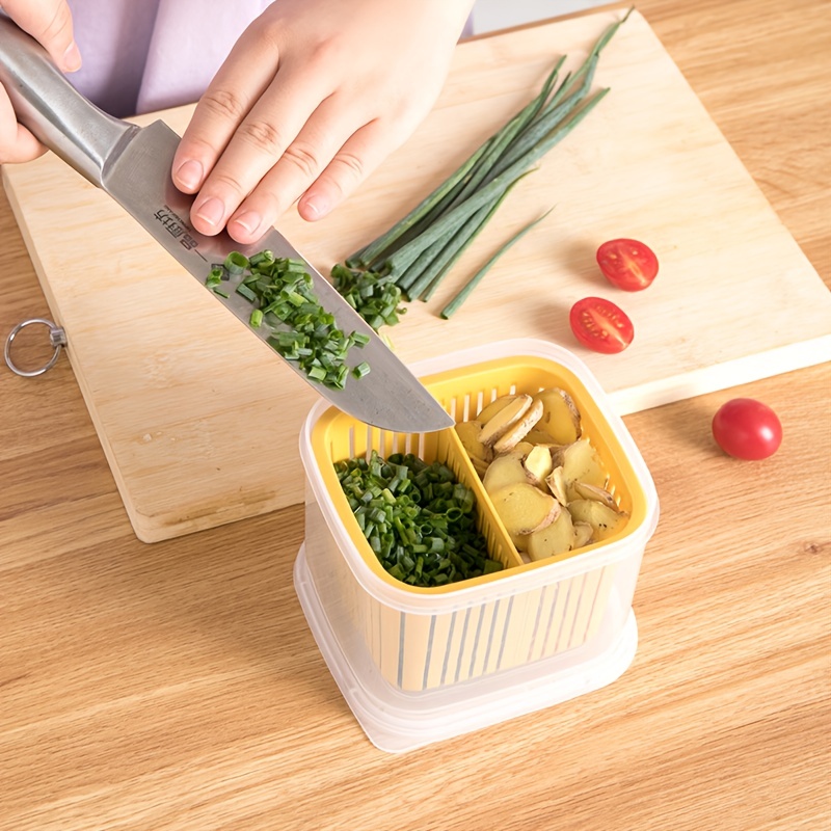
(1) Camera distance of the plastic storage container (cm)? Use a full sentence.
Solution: From the lens, the plastic storage container is about 58 centimeters away.
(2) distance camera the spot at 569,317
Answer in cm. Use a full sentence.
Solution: Seen from the camera, the spot at 569,317 lies at a depth of 73 centimeters.
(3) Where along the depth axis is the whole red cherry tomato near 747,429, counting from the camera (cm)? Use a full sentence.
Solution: In camera coordinates, the whole red cherry tomato near 747,429 has a depth of 69 centimeters.
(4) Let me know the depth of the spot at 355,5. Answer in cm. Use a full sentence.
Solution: The spot at 355,5 sits 68 centimeters from the camera.
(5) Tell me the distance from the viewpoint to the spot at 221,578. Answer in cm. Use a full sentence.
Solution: The spot at 221,578 lies at roughly 66 centimeters from the camera.
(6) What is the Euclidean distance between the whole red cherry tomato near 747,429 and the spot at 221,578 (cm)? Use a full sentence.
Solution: A string stretched from the whole red cherry tomato near 747,429 to the spot at 221,578 would measure 21 centimeters.
